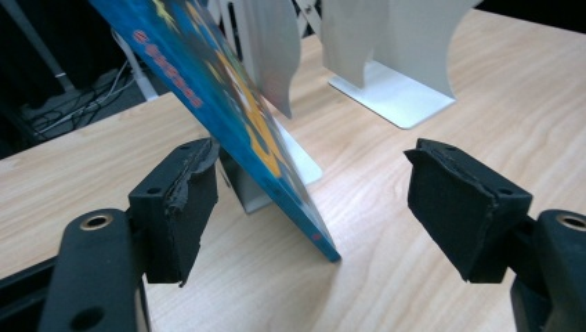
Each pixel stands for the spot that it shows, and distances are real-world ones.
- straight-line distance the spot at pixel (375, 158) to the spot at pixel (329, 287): 5.5 inches
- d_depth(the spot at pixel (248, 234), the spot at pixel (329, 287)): 1.5 inches
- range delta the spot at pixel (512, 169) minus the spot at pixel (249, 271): 1.8 inches
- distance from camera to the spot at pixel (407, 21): 14.0 inches
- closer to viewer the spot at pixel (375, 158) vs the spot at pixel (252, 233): the spot at pixel (252, 233)
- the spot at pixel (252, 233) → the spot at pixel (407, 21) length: 12.0 inches
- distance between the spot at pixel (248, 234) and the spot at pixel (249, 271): 1.3 inches
